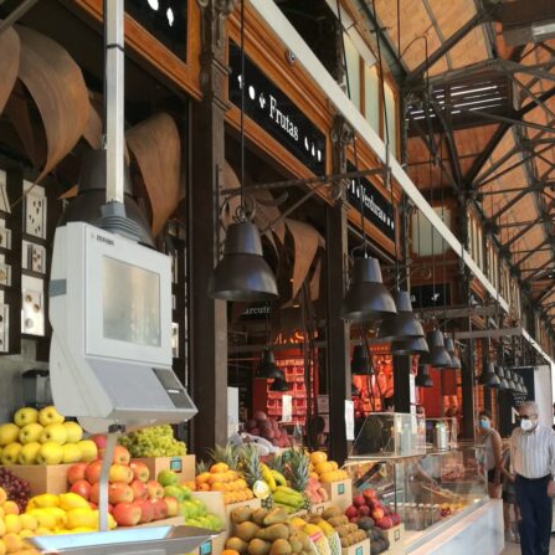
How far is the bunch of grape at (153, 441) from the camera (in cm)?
388.7
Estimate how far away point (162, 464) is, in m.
3.906
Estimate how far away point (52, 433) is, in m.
3.250
